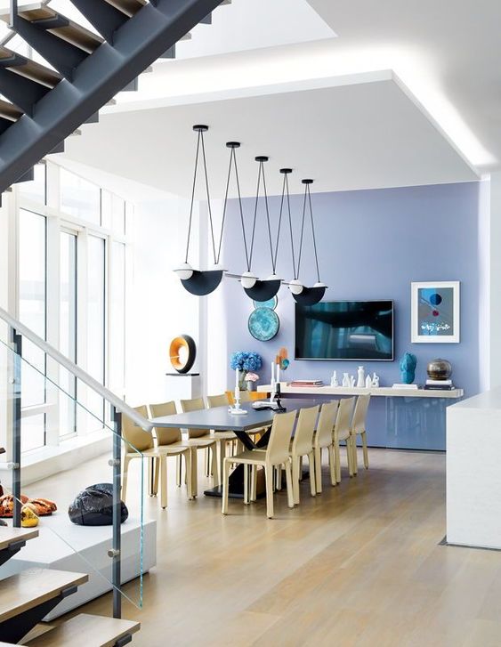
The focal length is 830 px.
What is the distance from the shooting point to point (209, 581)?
4941mm

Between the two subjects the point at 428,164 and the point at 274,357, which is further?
the point at 274,357

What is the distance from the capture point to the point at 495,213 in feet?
31.7

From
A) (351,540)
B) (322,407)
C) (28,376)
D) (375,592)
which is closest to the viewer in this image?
(28,376)

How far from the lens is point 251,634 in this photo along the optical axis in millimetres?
4070

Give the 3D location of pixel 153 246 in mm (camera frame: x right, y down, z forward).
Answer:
(-1392, -1111, 11867)

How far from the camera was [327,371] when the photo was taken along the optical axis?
10758mm

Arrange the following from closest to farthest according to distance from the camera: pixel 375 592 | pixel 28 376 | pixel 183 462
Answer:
pixel 28 376, pixel 375 592, pixel 183 462

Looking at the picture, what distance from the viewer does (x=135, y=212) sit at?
12.0m

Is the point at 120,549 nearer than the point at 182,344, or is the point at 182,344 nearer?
the point at 120,549

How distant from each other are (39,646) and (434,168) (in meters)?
6.80

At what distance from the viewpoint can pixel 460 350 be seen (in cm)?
1001

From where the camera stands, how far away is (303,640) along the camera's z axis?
157 inches

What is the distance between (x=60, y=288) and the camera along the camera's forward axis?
9523 mm

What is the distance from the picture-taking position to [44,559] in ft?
13.7

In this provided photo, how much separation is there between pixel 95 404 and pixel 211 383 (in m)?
7.80

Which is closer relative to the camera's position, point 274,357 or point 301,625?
point 301,625

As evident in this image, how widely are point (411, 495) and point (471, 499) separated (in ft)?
5.75

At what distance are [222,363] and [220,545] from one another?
5835 mm

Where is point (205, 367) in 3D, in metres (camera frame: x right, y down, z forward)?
(-0.64, 0.61, 11.60)

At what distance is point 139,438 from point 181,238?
16.4ft

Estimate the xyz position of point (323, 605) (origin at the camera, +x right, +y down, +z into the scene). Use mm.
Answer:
(397, 1536, 4500)

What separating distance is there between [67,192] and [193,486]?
14.1 feet
